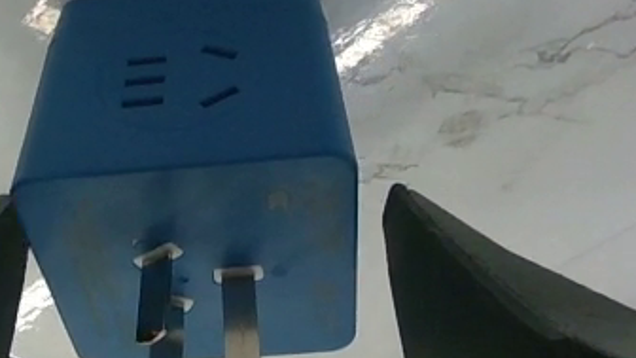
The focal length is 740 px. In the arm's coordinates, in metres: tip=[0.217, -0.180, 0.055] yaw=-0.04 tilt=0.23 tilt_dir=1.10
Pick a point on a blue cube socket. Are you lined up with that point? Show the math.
Blue cube socket: pixel (188, 175)
Spot straight below the gripper: (201, 212)
Offset right in the image ≈ -0.003 m
Offset up in the image ≈ 0.023 m
Image right, in the arm's axes = (cos(yaw), sin(yaw)) = (cos(-0.04), sin(-0.04)) = (0.999, -0.040)
Image up, in the arm's axes = (-sin(yaw), cos(yaw)) = (0.040, 0.999)
Move = offset right × image right + offset up × image up = -0.003 × (0.999, -0.040) + 0.023 × (0.040, 0.999) = (-0.002, 0.023) m
Goal = tip + move = (0.217, -0.180) + (-0.002, 0.023) = (0.215, -0.157) m
Distance to move = √((-0.002)² + 0.023²) = 0.023 m
Lined up (within 0.02 m)? 0.023 ≥ 0.02, so no
